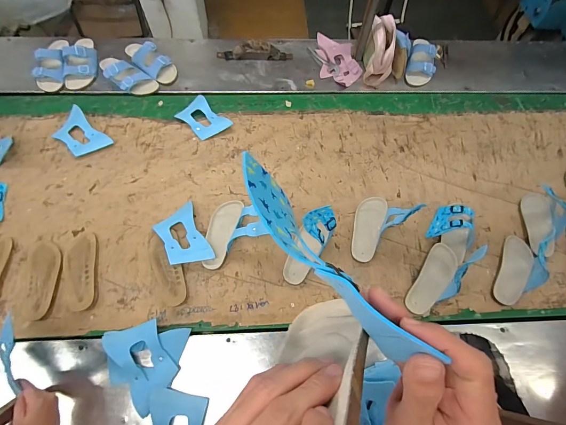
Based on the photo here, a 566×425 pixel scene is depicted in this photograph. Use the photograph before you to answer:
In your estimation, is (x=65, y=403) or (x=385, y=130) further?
(x=385, y=130)

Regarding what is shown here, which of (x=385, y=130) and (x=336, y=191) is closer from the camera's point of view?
(x=336, y=191)

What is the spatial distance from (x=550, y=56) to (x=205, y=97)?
1.472m

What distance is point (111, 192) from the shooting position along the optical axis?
0.915 meters

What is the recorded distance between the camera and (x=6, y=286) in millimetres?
787

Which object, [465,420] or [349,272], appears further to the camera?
[349,272]

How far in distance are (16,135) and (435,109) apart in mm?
1420

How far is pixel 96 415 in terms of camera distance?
703mm

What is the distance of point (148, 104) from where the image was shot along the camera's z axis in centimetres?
106.0

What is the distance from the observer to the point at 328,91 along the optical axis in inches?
44.70

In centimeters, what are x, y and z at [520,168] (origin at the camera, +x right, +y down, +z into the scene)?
(78.4, -14.5, 101.0)

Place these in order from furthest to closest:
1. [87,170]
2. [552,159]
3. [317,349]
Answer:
[552,159]
[87,170]
[317,349]

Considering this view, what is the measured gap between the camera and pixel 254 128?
3.396 ft

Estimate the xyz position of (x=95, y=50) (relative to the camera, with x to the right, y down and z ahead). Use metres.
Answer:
(-0.700, -0.604, 1.142)

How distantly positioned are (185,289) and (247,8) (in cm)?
217.1

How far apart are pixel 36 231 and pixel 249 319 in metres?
0.642

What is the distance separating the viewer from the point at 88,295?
2.556ft

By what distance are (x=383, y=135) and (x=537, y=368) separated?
30.39 inches

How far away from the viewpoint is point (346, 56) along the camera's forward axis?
120.2 centimetres

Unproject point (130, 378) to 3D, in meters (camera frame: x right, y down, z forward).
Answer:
(-0.351, 0.383, 0.707)

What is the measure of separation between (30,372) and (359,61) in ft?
4.597

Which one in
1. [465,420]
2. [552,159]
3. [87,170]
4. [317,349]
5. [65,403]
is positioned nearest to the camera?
[465,420]

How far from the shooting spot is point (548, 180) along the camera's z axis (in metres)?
0.986
